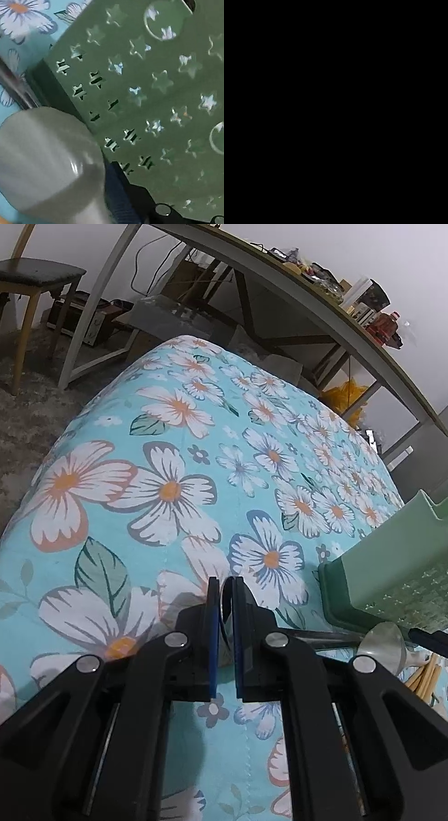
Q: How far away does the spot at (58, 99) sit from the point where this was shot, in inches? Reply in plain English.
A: That's 6.2 inches.
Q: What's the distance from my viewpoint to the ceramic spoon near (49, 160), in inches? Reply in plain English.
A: It's 4.6 inches away.
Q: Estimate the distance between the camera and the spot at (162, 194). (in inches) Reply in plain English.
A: Roughly 5.8 inches from the viewpoint.
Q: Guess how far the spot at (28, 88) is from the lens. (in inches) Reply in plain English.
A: I'd say 5.7 inches.
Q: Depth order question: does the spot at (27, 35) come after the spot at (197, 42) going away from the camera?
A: yes
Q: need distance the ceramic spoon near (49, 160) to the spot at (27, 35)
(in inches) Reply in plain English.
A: Somewhere around 4.3 inches.
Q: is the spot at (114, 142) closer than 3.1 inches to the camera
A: no
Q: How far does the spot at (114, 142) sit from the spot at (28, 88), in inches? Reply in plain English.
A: Around 2.8 inches, point to point.
